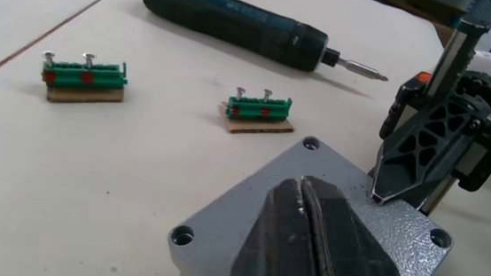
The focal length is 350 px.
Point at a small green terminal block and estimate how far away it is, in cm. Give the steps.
Location: (241, 108)
Opposite edges: (228, 103), (291, 106)
Span in pixels = √((291 - 228)² + (106 - 103)²) = 63 px
Actual span ≈ 4.6 cm
Depth = focal length × actual span / span in pixels = 350 × 4.6 / 63 = 25.6 cm
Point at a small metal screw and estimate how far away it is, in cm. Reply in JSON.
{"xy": [89, 57], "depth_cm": 20.7}
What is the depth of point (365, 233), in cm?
7.0
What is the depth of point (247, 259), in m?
0.066
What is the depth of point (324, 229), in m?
0.068
